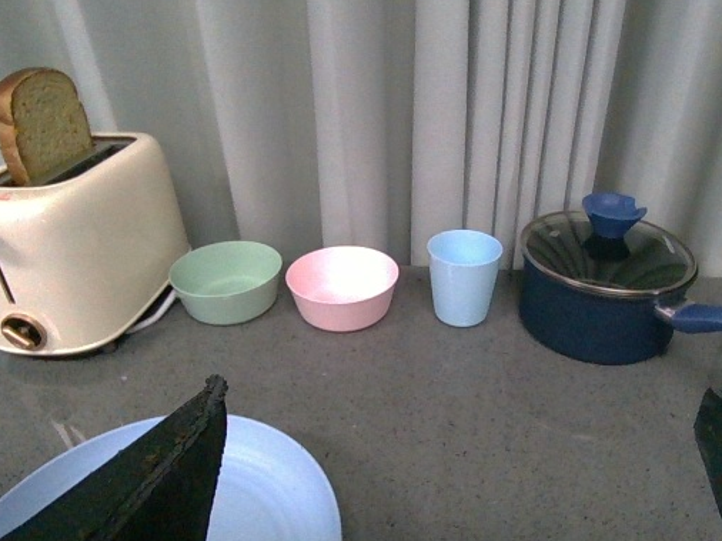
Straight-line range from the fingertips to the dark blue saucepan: 0.427 meters.
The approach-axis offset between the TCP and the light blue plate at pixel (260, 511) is 0.172 meters.
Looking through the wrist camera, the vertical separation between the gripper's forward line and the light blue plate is 0.255 meters down.
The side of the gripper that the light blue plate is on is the left.
